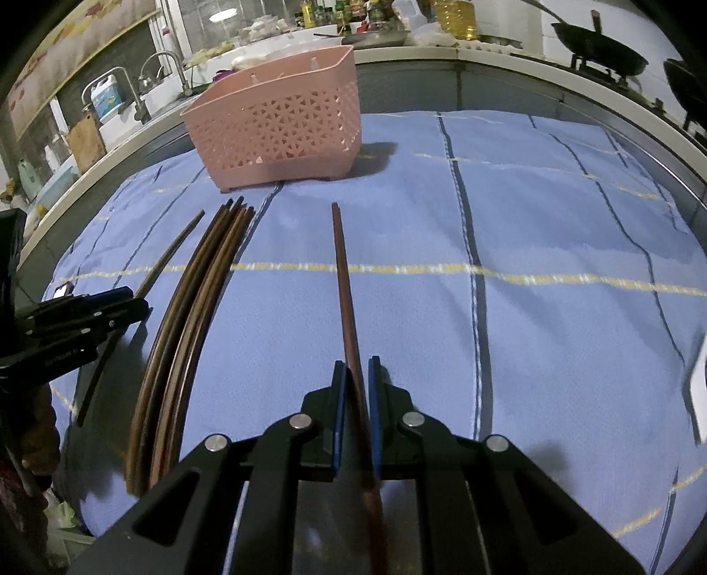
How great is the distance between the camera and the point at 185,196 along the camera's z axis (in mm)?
272

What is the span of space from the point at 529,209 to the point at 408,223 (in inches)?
3.96

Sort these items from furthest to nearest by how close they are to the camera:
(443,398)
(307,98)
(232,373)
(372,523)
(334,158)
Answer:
(334,158) → (307,98) → (232,373) → (443,398) → (372,523)

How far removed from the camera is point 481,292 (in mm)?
139

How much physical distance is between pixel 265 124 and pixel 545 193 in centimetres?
24.8

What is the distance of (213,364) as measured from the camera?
0.142m

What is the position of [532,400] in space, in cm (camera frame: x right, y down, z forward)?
(8.3, 4.6, 10.2)

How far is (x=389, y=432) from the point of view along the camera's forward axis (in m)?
0.077

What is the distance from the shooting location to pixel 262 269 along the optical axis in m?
0.177

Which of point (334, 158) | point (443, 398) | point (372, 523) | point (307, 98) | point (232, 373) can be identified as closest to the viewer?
point (372, 523)

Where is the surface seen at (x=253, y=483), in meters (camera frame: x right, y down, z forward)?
(-0.025, 0.045, 0.053)

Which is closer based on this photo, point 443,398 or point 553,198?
point 443,398

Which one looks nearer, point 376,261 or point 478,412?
point 478,412

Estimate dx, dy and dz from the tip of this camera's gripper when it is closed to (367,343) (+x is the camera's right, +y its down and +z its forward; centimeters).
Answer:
(0.5, -1.6, 0.6)

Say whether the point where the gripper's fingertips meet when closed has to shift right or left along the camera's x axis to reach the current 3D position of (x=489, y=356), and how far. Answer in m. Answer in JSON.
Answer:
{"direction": "right", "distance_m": 0.064}

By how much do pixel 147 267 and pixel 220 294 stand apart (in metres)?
0.117

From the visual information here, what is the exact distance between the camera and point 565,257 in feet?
0.466

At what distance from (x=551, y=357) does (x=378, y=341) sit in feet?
0.304

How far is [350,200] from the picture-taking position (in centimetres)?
20.3

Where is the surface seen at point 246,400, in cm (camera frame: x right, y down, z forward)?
(-5.7, 5.1, 12.8)

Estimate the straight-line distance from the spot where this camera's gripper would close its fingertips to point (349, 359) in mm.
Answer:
10

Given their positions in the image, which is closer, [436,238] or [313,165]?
[436,238]

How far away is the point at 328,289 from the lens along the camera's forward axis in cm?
15.8

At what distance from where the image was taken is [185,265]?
0.638 feet

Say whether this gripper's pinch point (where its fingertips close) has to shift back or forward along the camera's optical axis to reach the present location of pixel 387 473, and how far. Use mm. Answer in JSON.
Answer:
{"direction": "back", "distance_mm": 63}

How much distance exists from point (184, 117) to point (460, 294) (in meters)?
0.282
